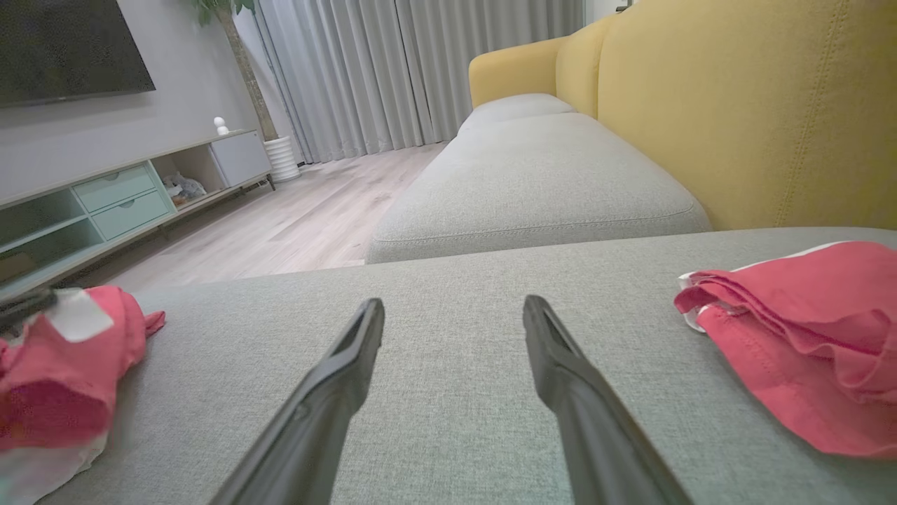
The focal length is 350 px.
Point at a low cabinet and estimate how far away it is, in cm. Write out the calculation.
Location: (105, 196)
Edges: (114, 168), (137, 237)
Size in the image = √((137 − 114)² + (237 − 168)²) = 73 px
Real size ≈ 36.4 cm
Distance = focal length × real size ÷ size in the image = 350 × 36.4 ÷ 73 = 174.5 cm
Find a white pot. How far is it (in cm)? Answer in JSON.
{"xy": [284, 157], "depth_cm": 297.3}
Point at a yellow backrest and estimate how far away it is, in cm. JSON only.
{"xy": [735, 106], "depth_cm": 48.0}
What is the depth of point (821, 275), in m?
0.191
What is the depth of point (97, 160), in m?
1.885
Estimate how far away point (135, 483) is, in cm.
19.1
